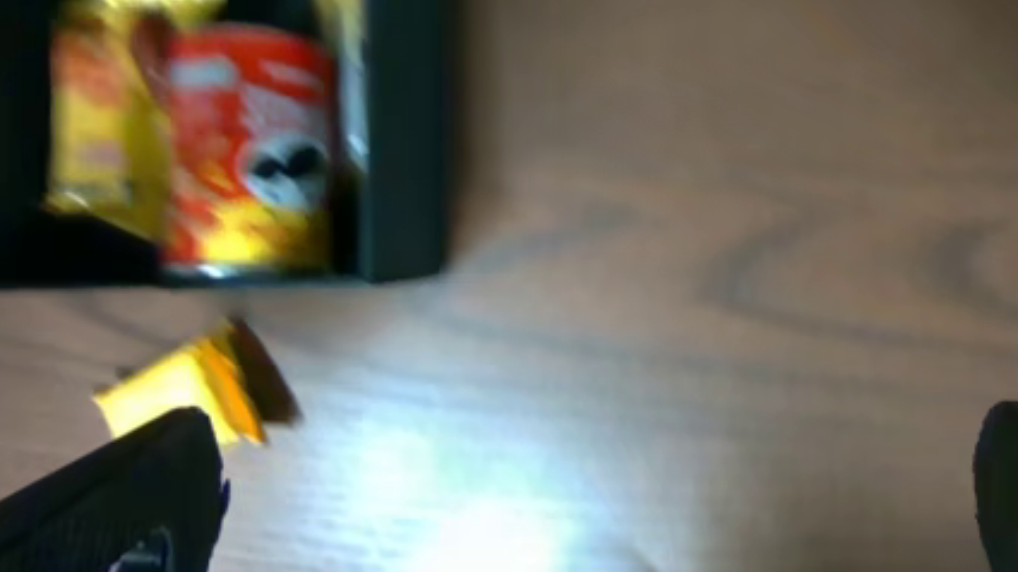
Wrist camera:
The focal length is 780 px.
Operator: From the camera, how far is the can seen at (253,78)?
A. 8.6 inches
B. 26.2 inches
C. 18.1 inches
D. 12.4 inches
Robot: D
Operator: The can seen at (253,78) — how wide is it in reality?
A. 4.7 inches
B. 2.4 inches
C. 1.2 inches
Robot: B
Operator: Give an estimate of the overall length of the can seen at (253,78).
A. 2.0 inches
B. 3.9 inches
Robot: B
